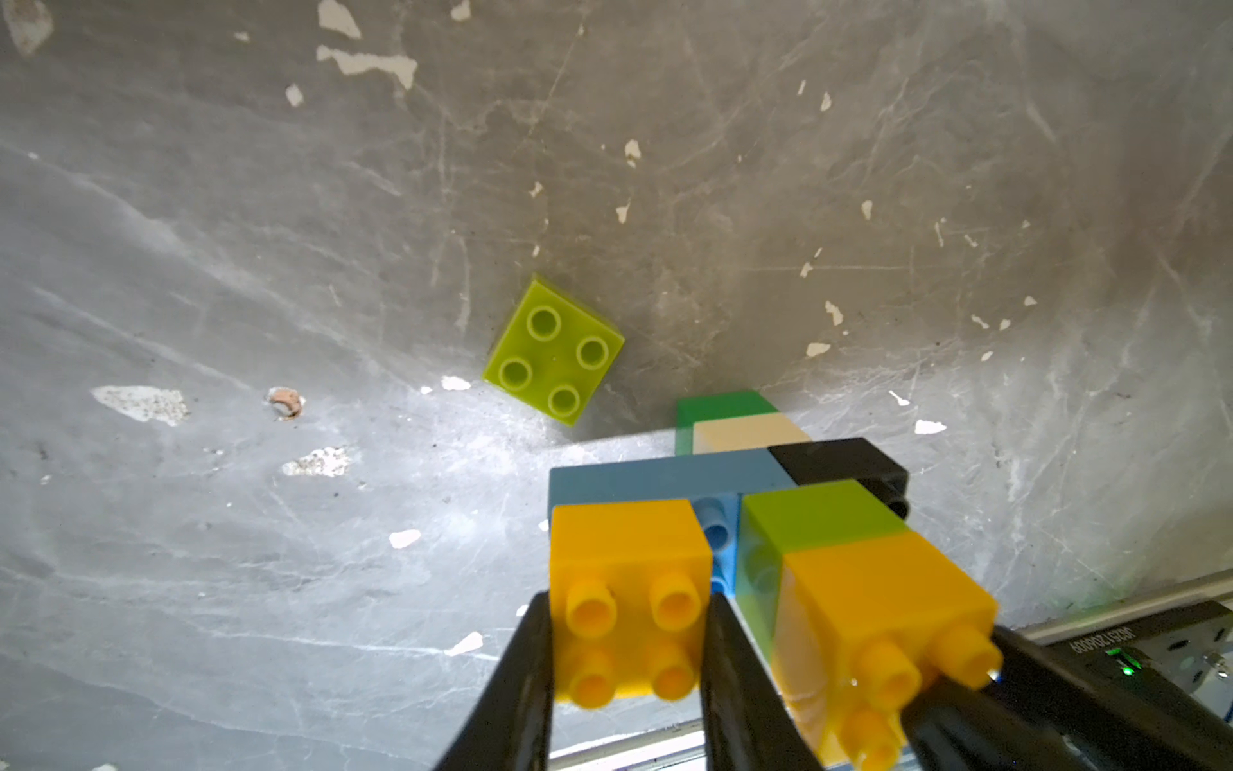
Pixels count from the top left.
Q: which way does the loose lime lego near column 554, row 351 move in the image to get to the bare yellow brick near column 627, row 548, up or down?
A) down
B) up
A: A)
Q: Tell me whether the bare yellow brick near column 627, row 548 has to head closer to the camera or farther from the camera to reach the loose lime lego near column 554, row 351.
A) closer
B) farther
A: B)
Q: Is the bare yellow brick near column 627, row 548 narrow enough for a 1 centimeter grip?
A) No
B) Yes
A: A)
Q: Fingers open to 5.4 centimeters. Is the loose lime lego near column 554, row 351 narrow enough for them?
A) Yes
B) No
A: A)
